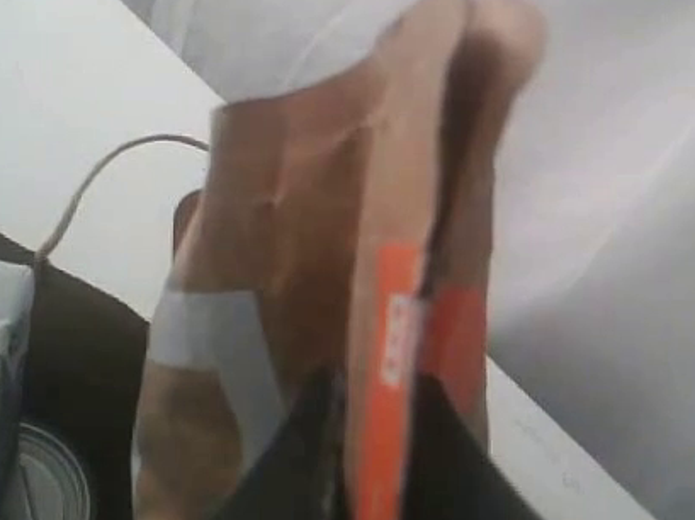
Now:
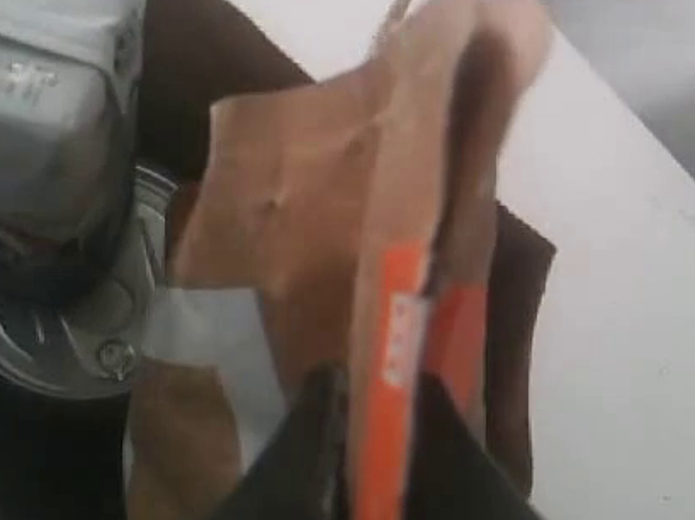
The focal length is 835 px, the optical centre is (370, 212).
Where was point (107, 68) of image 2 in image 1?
[4, 353]
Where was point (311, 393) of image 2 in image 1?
on the gripper
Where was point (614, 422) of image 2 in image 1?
out of view
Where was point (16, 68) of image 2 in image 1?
out of view
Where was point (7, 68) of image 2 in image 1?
out of view
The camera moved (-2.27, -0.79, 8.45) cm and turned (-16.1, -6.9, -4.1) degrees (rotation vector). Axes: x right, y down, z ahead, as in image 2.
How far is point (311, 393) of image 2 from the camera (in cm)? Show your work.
Same point in image 1: it moves with the camera, so can't triangulate
Depth: about 11.0 cm
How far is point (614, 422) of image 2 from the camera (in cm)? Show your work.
Same point in image 1: out of view, so can't triangulate
Depth: about 49.3 cm
